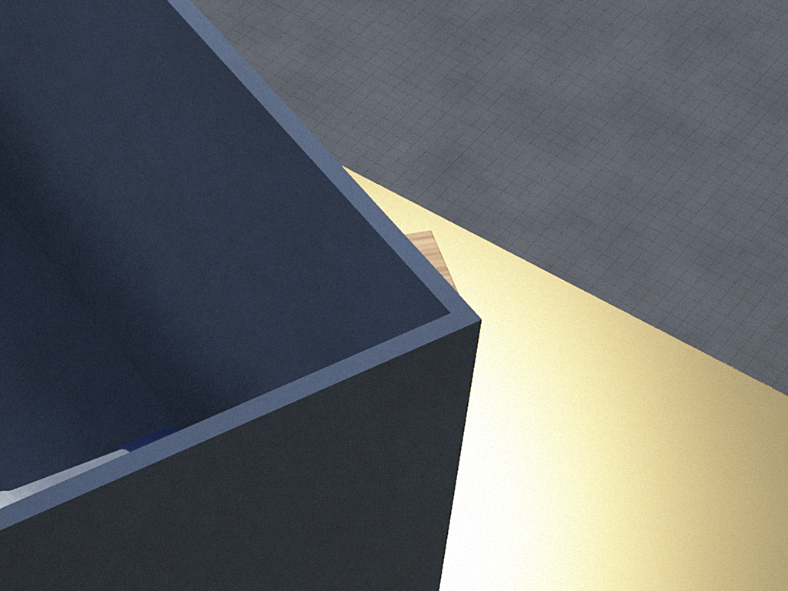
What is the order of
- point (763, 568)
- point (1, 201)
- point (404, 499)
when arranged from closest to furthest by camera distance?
1. point (404, 499)
2. point (763, 568)
3. point (1, 201)

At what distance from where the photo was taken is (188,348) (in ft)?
2.757

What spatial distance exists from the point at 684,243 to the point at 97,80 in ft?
4.382

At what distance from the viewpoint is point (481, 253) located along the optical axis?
37.13 inches

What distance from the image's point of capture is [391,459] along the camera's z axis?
70.1cm

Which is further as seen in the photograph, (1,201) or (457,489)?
(1,201)

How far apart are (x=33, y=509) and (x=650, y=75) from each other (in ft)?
5.505

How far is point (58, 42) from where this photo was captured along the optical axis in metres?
0.841

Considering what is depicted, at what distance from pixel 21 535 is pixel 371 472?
109 mm

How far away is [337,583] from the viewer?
72.7 cm

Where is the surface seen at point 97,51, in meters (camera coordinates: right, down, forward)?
(-0.090, -0.074, 0.817)

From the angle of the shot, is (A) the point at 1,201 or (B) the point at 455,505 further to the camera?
(A) the point at 1,201

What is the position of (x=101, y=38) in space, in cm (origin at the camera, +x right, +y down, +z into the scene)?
(-8.8, -7.8, 81.0)

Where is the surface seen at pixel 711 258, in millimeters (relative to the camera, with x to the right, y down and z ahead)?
(250, -29, 2112)

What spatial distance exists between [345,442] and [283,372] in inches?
4.14

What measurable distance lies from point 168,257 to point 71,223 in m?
0.072

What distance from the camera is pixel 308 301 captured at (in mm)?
753

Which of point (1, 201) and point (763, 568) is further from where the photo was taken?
point (1, 201)

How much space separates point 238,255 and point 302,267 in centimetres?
4.0

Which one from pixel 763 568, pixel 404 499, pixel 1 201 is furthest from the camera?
pixel 1 201

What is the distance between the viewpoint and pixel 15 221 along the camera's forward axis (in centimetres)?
93.0

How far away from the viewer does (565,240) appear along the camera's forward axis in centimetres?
211.2

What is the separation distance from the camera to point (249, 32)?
225.6cm
